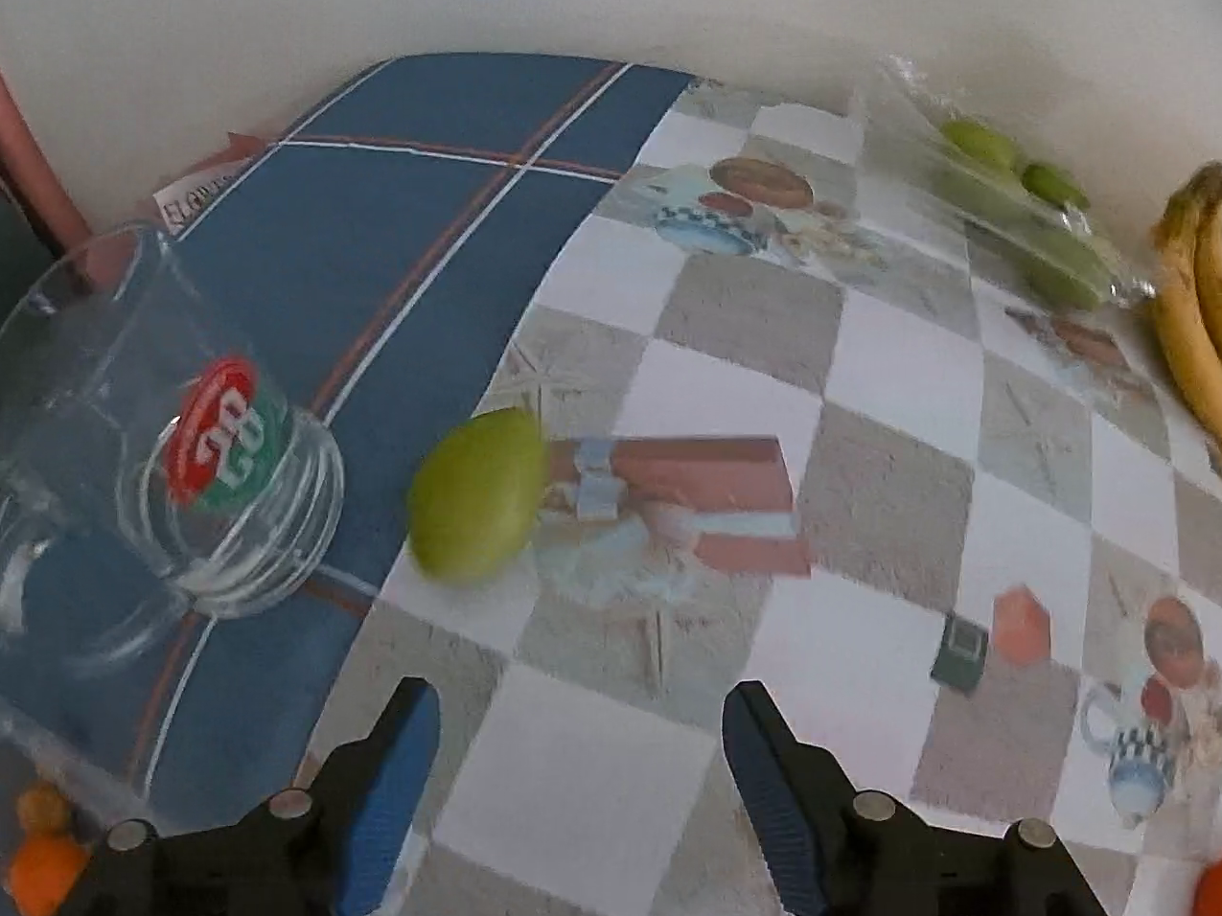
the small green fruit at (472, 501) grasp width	1.6 inches.
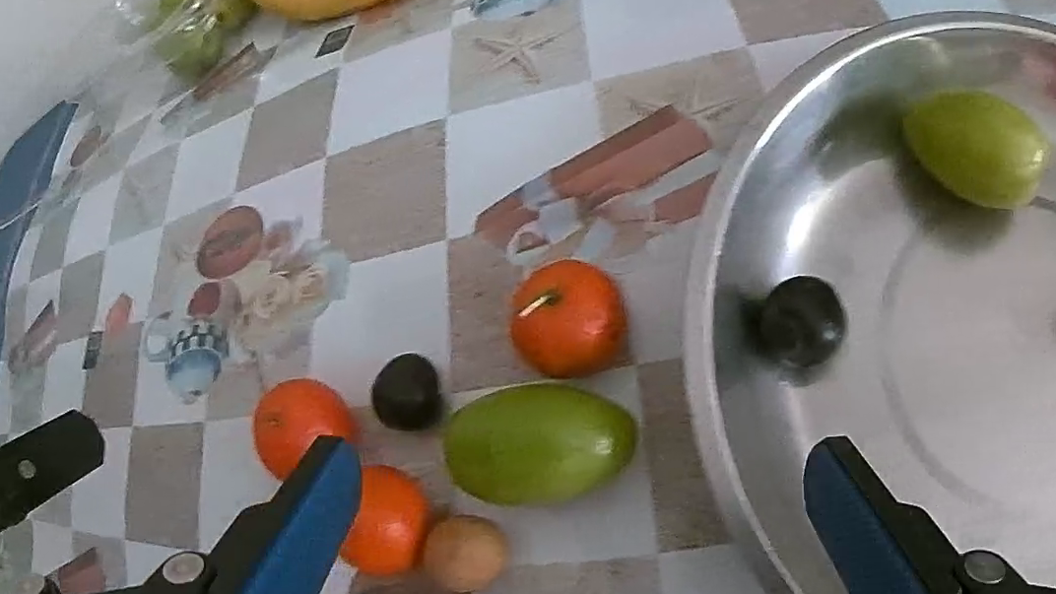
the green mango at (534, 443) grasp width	1.4 inches.
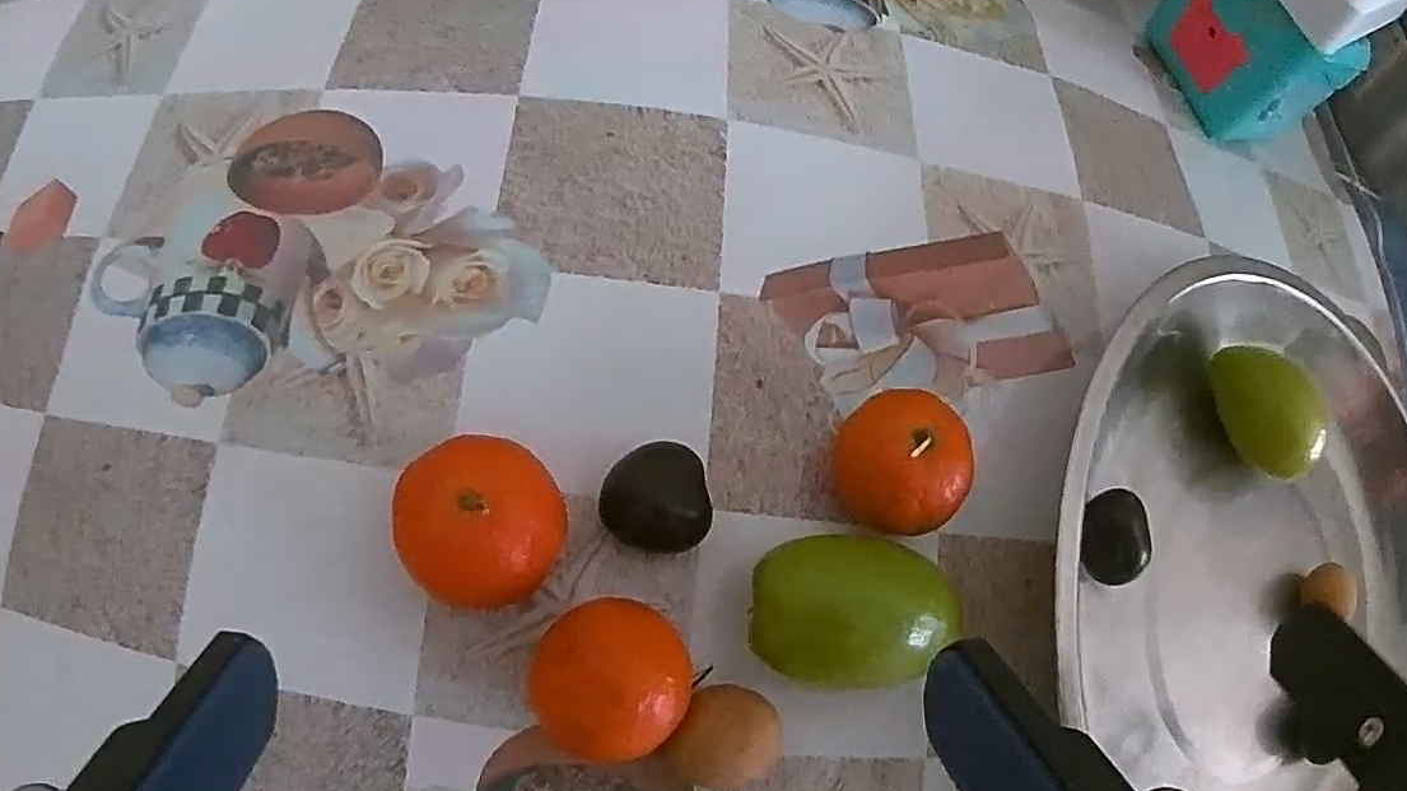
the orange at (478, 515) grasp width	1.6 inches.
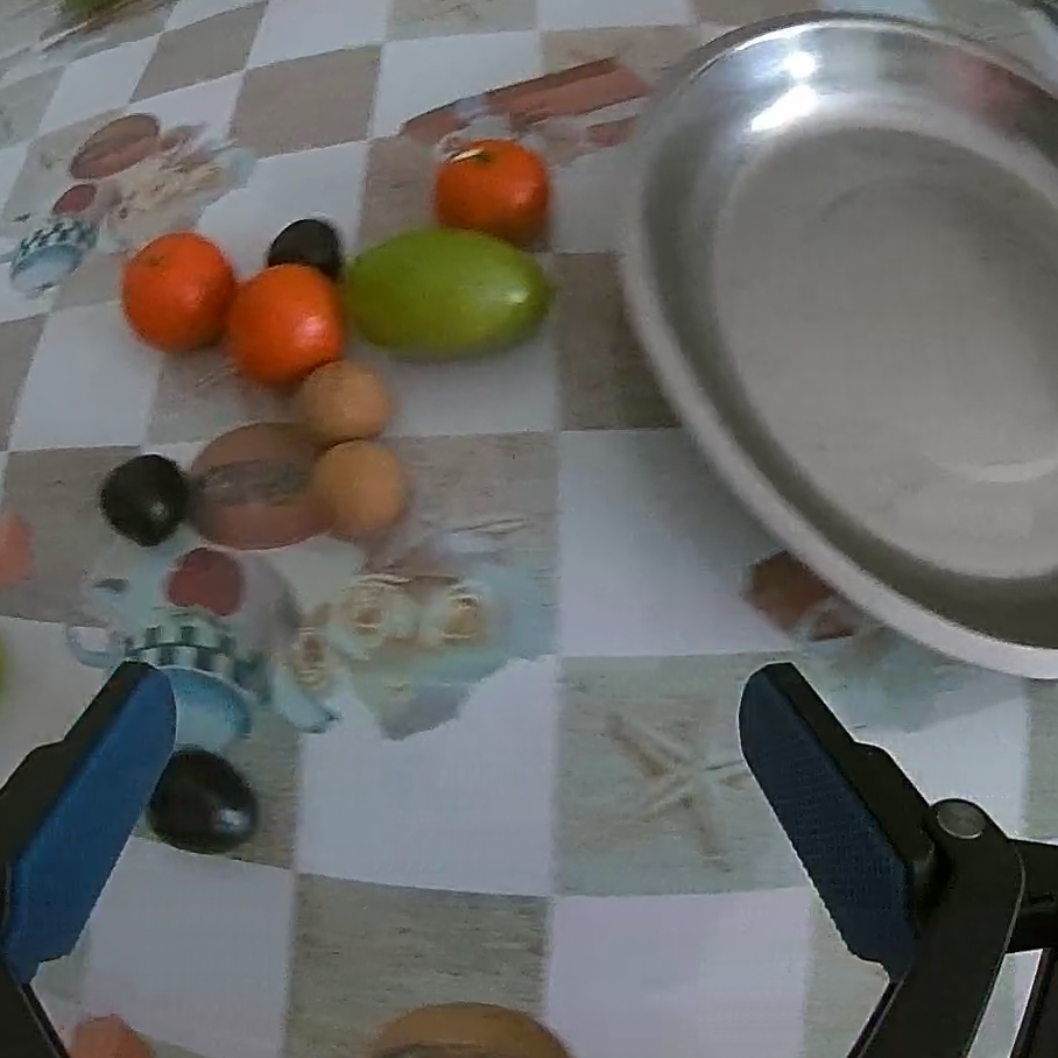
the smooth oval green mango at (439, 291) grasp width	1.4 inches.
